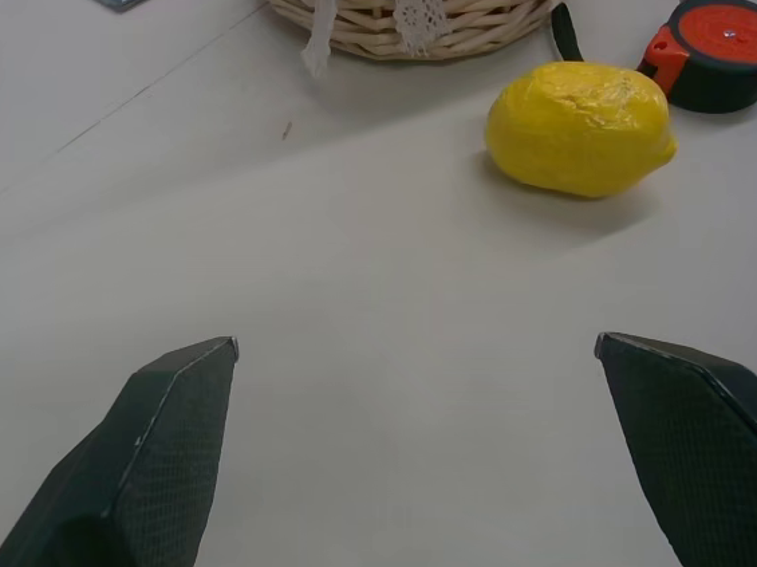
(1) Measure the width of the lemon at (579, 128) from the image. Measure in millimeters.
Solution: approximately 53 millimeters
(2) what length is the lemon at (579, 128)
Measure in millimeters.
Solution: approximately 77 millimeters
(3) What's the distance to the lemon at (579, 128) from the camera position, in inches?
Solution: approximately 8.3 inches
